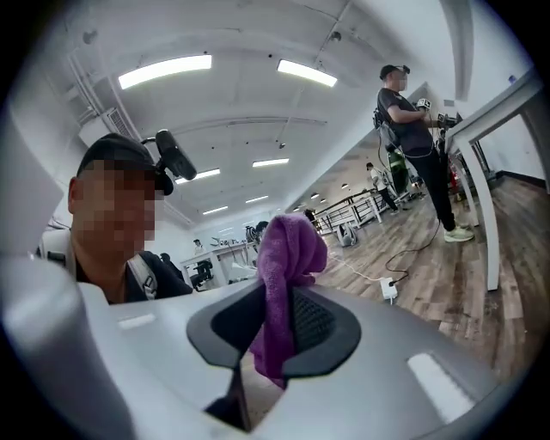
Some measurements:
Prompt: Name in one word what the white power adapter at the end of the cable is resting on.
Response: Floor

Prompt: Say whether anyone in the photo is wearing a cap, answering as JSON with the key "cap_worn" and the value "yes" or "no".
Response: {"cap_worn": "yes"}

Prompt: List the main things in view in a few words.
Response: Purple cloth, gripper jaws, people, tables, ceiling lights, wooden floor

Prompt: Depth of the cloth at x=288, y=259 from the viewer, in meters?
Response: 0.10 m

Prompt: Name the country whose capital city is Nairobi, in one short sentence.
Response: Nairobi is the capital of Kenya.

Prompt: The spot at pixel x=377, y=249 or the spot at pixel x=299, y=296, which one's closer?
Response: the spot at pixel x=299, y=296

Prompt: What's the camera depth reading for the spot at pixel x=193, y=283, in meters?
Response: 2.04 m

